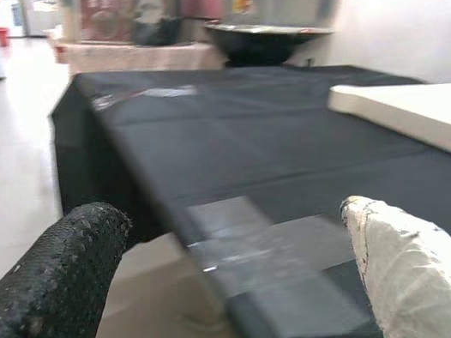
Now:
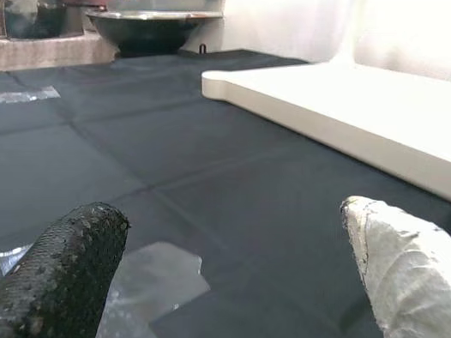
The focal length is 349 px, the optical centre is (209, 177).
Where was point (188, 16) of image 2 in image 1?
[299, 31]
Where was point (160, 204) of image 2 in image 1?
[311, 190]
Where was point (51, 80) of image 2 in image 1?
[184, 81]
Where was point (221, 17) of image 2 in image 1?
[330, 33]
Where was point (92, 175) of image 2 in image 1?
[243, 160]
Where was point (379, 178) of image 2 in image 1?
out of view
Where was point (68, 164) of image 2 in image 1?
[220, 149]
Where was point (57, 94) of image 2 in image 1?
[194, 93]
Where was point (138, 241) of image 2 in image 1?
[301, 215]
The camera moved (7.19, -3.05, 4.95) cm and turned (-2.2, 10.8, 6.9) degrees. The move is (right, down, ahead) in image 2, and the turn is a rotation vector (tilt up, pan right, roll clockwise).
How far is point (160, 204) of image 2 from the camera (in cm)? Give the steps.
Same point in image 1: (311, 190)
Lens distortion: small
With the camera's turn undone = (311, 190) rotated by (2.2, -10.8, -6.9) degrees = (243, 168)
Parallax in x = 243 − 160 = 83 px
Pixels from centre = 243 − 209 = 34 px
Depth = (focal length × move right − pixels from centre × move ahead) / parallax = (349 × 7.19 − 34 × 4.95) / 83 = (2509.31 − 168.3) / 83 = 2341.01 / 83 = 28.2 cm
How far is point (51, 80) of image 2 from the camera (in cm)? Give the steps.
Same point in image 1: (184, 81)
Lens distortion: small
With the camera's turn undone = (184, 81) rotated by (2.2, -10.8, -6.9) degrees = (103, 71)
Parallax in x = 103 − 51 = 52 px
Pixels from centre = 103 − 209 = -106 px
Depth = (focal length × move right − pixels from centre × move ahead) / parallax = (349 × 7.19 − (-106) × 4.95) / 52 = (2509.31 − (-524.7)) / 52 = 3034.01 / 52 = 58.3 cm
